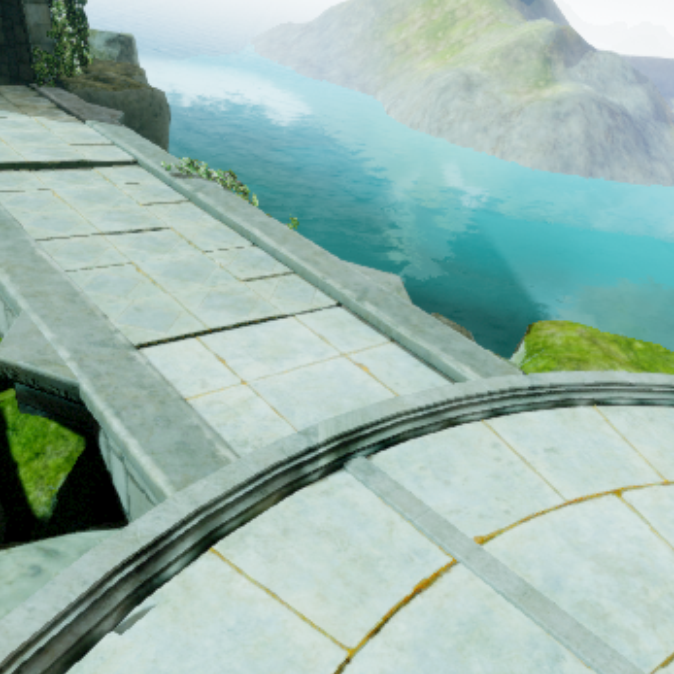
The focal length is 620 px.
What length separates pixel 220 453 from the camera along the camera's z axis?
16.4 ft

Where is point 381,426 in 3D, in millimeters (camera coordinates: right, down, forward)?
(422, 839, 5636)

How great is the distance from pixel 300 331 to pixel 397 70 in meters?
57.4

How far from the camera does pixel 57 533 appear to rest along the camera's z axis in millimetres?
5575

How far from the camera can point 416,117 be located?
48421 mm

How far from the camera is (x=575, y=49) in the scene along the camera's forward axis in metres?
50.8

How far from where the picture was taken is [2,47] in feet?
52.3

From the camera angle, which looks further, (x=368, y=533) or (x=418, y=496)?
(x=418, y=496)

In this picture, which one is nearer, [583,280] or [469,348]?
[469,348]

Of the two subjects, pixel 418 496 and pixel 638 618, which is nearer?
pixel 638 618

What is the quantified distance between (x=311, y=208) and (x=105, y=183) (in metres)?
33.9

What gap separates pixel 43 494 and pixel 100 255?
379 centimetres

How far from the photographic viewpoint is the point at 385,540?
4.56 metres

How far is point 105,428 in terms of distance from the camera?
531 centimetres

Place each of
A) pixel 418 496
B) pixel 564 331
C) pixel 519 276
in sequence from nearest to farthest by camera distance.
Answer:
pixel 418 496, pixel 564 331, pixel 519 276

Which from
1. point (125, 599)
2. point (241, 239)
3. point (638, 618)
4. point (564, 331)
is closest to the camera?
point (125, 599)

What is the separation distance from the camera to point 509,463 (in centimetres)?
561

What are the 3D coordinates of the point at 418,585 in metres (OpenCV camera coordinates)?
(0.59, 1.78, 4.21)

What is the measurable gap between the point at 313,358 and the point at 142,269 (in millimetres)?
2821

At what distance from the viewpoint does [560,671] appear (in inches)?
147

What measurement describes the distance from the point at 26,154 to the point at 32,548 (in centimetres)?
838

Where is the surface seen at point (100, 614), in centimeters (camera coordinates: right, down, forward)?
(-142, 168, 366)

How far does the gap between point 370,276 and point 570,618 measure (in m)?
5.53
